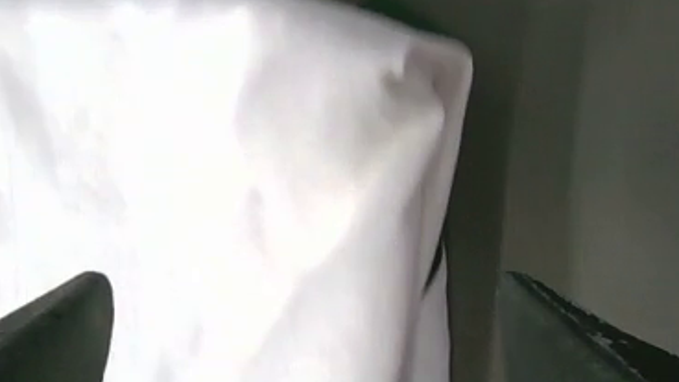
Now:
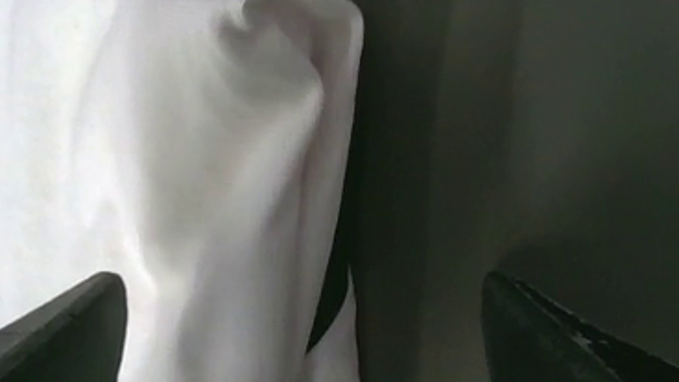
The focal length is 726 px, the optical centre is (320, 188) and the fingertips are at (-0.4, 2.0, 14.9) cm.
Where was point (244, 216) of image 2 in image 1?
[380, 208]
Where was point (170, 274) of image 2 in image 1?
[314, 249]
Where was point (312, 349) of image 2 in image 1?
[419, 309]
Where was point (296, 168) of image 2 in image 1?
[420, 175]
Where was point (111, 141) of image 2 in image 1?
[261, 149]
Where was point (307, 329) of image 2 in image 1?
[419, 297]
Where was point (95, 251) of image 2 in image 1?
[242, 230]
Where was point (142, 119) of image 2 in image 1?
[293, 135]
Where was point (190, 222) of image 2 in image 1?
[334, 211]
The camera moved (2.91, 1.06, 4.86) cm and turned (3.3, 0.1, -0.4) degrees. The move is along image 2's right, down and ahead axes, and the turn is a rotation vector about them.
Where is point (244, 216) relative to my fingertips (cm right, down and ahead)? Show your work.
Same point in image 1: (380, 208)
Lens distortion: small
Without the rotation = (380, 208) rotated by (-3.3, -0.1, 0.4) degrees = (379, 250)
Disparity in x = 379 - 244 = 135 px
Pixels from centre = 379 - 320 = 59 px
Depth = (focal length * move right - pixels from centre * move ahead) / disparity = (726 * 2.91 - 59 * 4.86) / 135 = (2112.66 - 286.74) / 135 = 1825.92 / 135 = 13.5 cm
Right of the camera = (x - centre x) * depth / focal length = (244 - 320) * 13.5 / 726 = -1.4 cm
Down from the camera = (y - centre y) * depth / focal length = (216 - 188) * 13.5 / 726 = 0.5 cm
Offset = (right, down, depth) - fingertips = (-1.4, 0.5, 13.5) - (-0.4, 2.0, 14.9) = (-1.0, -1.5, -1.4) cm
Would closing now pinch that exact spot? no
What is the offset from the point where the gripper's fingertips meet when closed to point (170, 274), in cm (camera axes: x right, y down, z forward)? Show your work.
Same point in image 1: (314, 249)
Lens distortion: small
Without the rotation = (314, 249) rotated by (-3.3, -0.1, 0.4) degrees = (312, 291)
Disparity in x = 312 - 170 = 142 px
Pixels from centre = 312 - 320 = -8 px
Depth = (focal length * move right - pixels from centre * move ahead) / disparity = (726 * 2.91 - (-8) * 4.86) / 142 = (2112.66 - (-38.88)) / 142 = 2151.54 / 142 = 15.2 cm
Right of the camera = (x - centre x) * depth / focal length = (170 - 320) * 15.2 / 726 = -3.1 cm
Down from the camera = (y - centre y) * depth / focal length = (274 - 188) * 15.2 / 726 = 1.8 cm
Offset = (right, down, depth) - fingertips = (-3.1, 1.8, 15.2) - (-0.4, 2.0, 14.9) = (-2.7, -0.2, 0.3) cm
Would closing now pinch that exact spot? maybe
